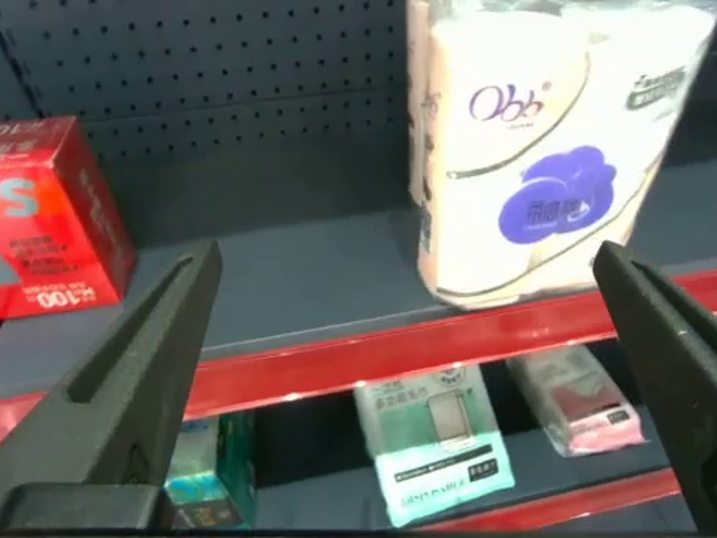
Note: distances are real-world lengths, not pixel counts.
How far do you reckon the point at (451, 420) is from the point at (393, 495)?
approximately 11.9 cm
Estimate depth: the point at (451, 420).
approximately 63.9 cm
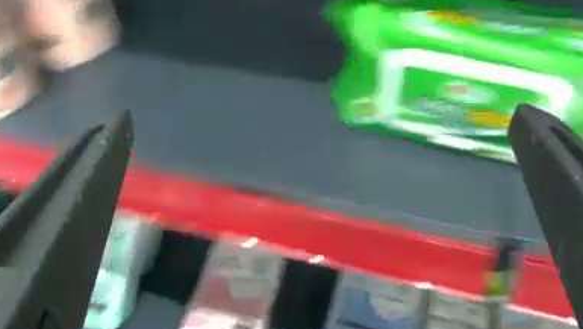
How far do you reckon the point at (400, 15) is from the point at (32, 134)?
approximately 31.2 cm
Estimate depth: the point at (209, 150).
approximately 38.8 cm
